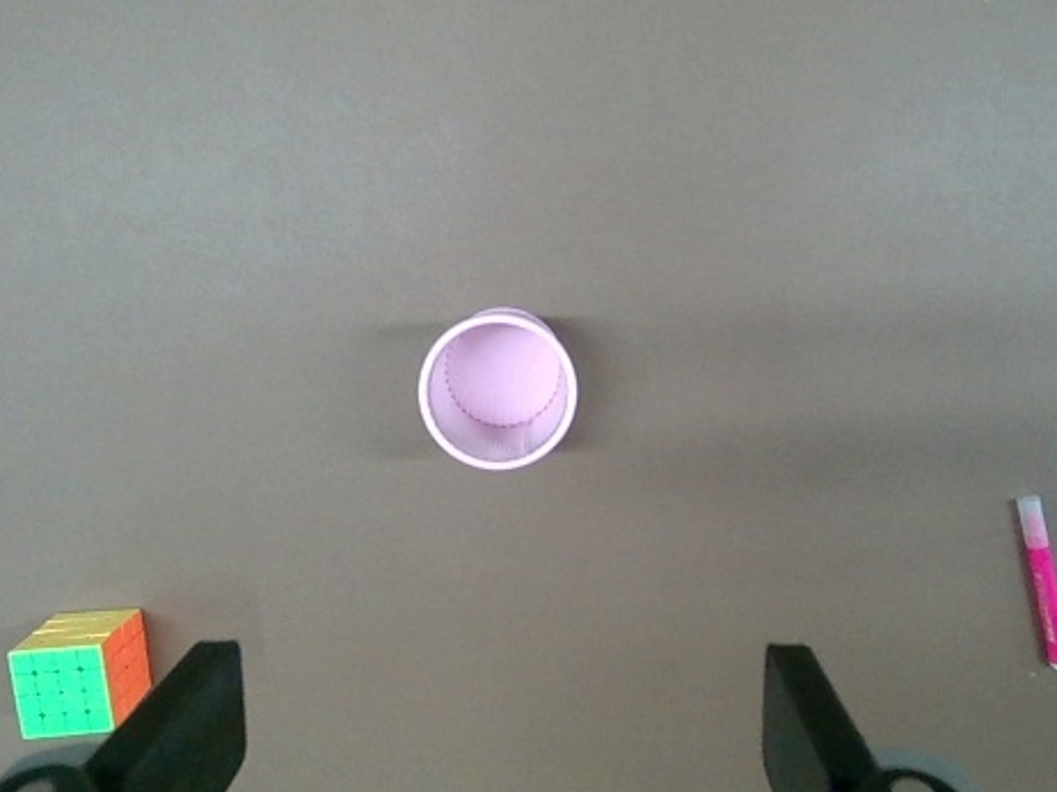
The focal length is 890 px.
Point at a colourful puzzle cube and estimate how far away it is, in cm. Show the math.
Location: (78, 674)
Endpoints: (73, 615), (86, 733)
Size in the image = √((86 − 73)² + (733 − 615)²) = 119 px
Real size ≈ 7.8 cm
Depth = focal length × real size ÷ size in the image = 890 × 7.8 ÷ 119 = 58.3 cm
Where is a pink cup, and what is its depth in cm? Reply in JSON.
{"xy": [499, 390], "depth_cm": 59.6}
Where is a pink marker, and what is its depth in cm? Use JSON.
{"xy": [1028, 509], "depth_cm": 62.2}
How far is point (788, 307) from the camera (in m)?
0.602
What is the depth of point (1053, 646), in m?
0.633
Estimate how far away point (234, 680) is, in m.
0.148
